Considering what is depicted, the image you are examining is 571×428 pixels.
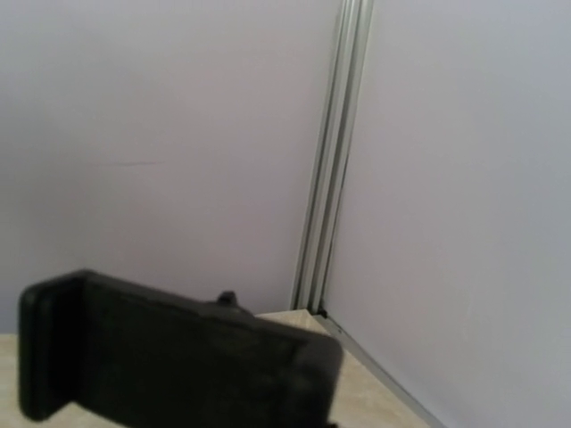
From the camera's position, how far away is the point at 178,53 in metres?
0.473

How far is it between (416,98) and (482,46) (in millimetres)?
97

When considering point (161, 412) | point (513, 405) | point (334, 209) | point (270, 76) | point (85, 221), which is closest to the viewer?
point (161, 412)

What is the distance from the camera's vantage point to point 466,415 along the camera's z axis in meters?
0.398

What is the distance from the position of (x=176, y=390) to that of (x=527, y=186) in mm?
355

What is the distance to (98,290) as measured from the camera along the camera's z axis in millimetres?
95

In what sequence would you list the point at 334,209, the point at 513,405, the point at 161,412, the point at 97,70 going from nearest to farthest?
the point at 161,412
the point at 513,405
the point at 97,70
the point at 334,209

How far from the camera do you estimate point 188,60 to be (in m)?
0.479

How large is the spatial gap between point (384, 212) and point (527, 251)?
0.629ft

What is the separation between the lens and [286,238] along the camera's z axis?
0.605 metres

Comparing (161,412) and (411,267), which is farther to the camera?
(411,267)

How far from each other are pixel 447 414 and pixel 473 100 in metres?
0.308

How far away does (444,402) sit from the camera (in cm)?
42.4

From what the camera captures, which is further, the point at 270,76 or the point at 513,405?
the point at 270,76

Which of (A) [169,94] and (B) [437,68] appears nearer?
(B) [437,68]

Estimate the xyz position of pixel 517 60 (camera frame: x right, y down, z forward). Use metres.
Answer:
(0.207, -0.135, 0.359)

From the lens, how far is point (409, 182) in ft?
1.579

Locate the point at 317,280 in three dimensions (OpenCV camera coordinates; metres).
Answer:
(0.049, 0.091, 0.619)

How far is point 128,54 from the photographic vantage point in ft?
1.475

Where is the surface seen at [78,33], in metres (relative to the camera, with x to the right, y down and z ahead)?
(-0.206, -0.183, 0.420)

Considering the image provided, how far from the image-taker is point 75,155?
1.495 feet

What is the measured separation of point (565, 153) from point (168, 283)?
0.446 metres

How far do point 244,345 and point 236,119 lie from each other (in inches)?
18.24
